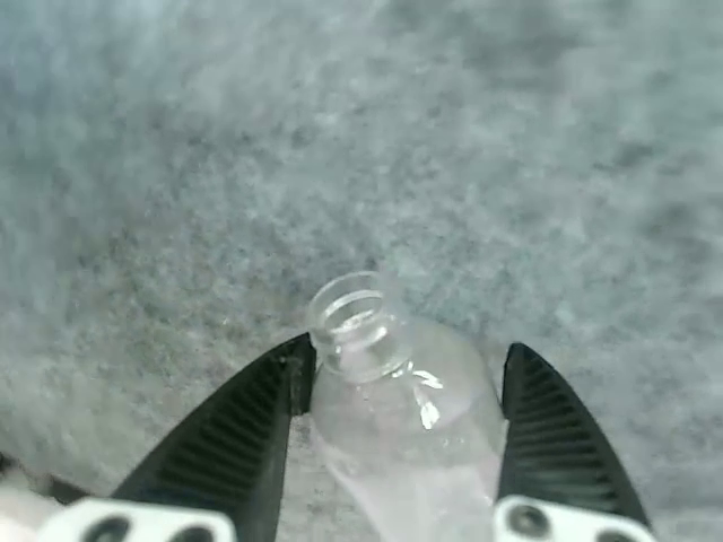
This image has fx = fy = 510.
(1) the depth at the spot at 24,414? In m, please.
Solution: Looking through the camera, the spot at 24,414 is about 0.187 m away.
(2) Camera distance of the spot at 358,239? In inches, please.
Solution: The range from the camera to the spot at 358,239 is 4.7 in.
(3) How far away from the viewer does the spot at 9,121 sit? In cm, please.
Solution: Seen from the camera, the spot at 9,121 lies at a depth of 11.5 cm.
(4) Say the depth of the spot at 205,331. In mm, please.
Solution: Measured from the camera, the spot at 205,331 is 144 mm away.
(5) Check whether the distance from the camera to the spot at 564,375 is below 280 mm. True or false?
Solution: True
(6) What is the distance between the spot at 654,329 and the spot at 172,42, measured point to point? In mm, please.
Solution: The spot at 654,329 and the spot at 172,42 sit about 124 mm from each other.
